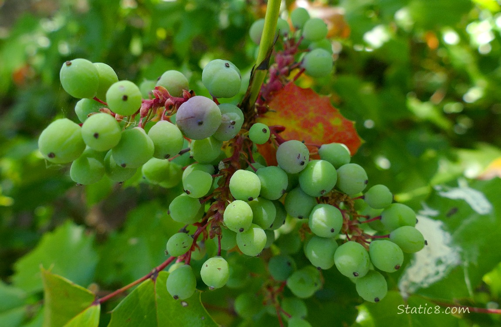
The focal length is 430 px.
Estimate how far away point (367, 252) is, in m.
0.099
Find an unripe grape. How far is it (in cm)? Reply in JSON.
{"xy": [60, 142], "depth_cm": 8.2}
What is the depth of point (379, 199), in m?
0.103
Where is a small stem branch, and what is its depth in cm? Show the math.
Position in the image: (136, 282)
Edges: (95, 303), (175, 257)
Span in the image = √((175 − 95)² + (303 − 257)²) = 92 px
Physical span ≈ 2.6 cm
Depth = focal length × physical span / span in the image = 430 × 2.6 / 92 = 12.2 cm
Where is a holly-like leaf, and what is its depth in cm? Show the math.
Position in the image: (309, 119)
Edges: (268, 103), (361, 140)
Span in the image = √((361 − 268)² + (140 − 103)²) = 100 px
Physical span ≈ 2.8 cm
Depth = focal length × physical span / span in the image = 430 × 2.8 / 100 = 12.0 cm
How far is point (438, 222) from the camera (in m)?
0.135
